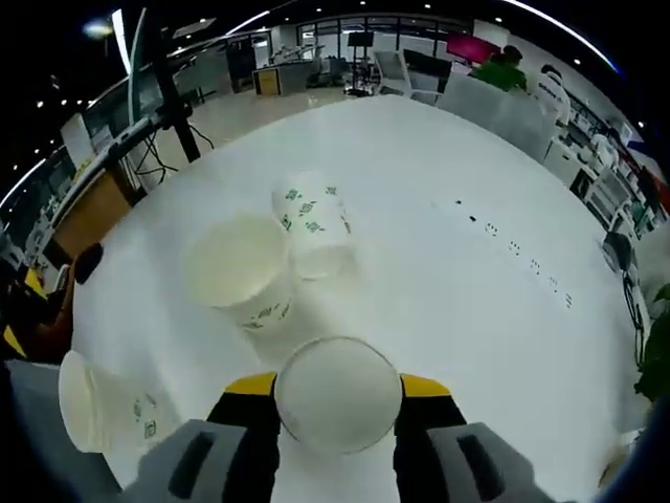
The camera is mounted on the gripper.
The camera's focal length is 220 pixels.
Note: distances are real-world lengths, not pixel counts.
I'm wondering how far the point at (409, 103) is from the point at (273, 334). 87.7 cm
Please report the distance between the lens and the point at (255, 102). 306.2 cm
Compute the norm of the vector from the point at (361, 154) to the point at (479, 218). 22.7 cm
